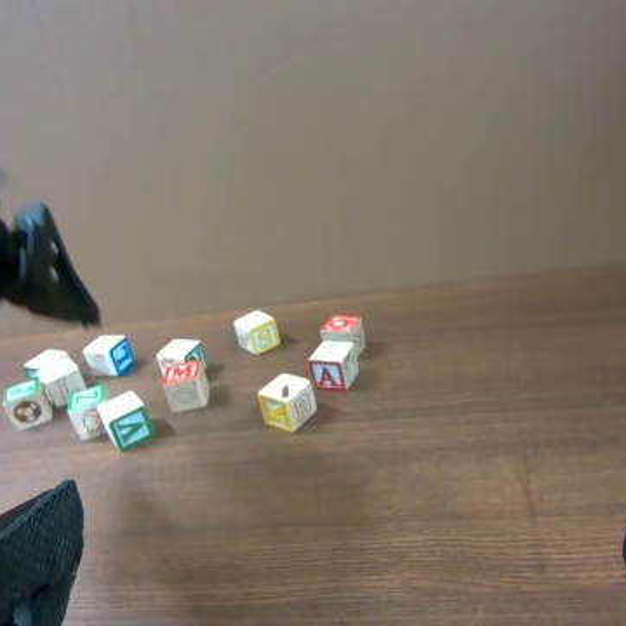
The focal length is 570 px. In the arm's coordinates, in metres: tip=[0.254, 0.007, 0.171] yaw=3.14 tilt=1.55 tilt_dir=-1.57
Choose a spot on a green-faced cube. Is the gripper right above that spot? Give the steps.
Green-faced cube: at (126, 418)
Where the gripper would land: below the picture
Offset right in the picture ≈ -0.201 m
Offset up in the picture ≈ 0.280 m
Picture right, in the arm's axes = (cos(yaw), sin(yaw)) = (cos(3.14), sin(3.14)) = (-1.000, 0.002)
Picture up, in the arm's axes = (-sin(yaw), cos(yaw)) = (-0.002, -1.000)
Move = offset right * picture right + offset up * picture up = -0.201 * (-1.000, 0.002) + 0.280 * (-0.002, -1.000) = (0.200, -0.280) m
Goal = tip + move = (0.254, 0.007) + (0.200, -0.280) = (0.454, -0.273) m
Distance to move = sqrt(0.200^2 + (-0.280)^2) = 0.344 m
Lined up (within 0.02 m)? 0.344 >= 0.02, so no
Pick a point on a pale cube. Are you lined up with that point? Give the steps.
Pale cube: at (287, 402)
Where the gripper would land: below the picture
Offset right in the picture ≈ -0.074 m
Offset up in the picture ≈ 0.272 m
Picture right, in the arm's axes = (cos(yaw), sin(yaw)) = (cos(3.14), sin(3.14)) = (-1.000, 0.002)
Picture up, in the arm's axes = (-sin(yaw), cos(yaw)) = (-0.002, -1.000)
Move = offset right * picture right + offset up * picture up = -0.074 * (-1.000, 0.002) + 0.272 * (-0.002, -1.000) = (0.073, -0.272) m
Goal = tip + move = (0.254, 0.007) + (0.073, -0.272) = (0.327, -0.265) m
Distance to move = sqrt(0.073^2 + (-0.272)^2) = 0.282 m
Lined up (within 0.02 m)? 0.282 >= 0.02, so no
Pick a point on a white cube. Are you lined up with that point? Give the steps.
White cube: at (183, 374)
Where the gripper would land: below the picture
Offset right in the picture ≈ -0.169 m
Offset up in the picture ≈ 0.327 m
Picture right, in the arm's axes = (cos(yaw), sin(yaw)) = (cos(3.14), sin(3.14)) = (-1.000, 0.002)
Picture up, in the arm's axes = (-sin(yaw), cos(yaw)) = (-0.002, -1.000)
Move = offset right * picture right + offset up * picture up = -0.169 * (-1.000, 0.002) + 0.327 * (-0.002, -1.000) = (0.168, -0.327) m
Goal = tip + move = (0.254, 0.007) + (0.168, -0.327) = (0.422, -0.320) m
Distance to move = sqrt(0.168^2 + (-0.327)^2) = 0.368 m
Lined up (within 0.02 m)? 0.368 >= 0.02, so no
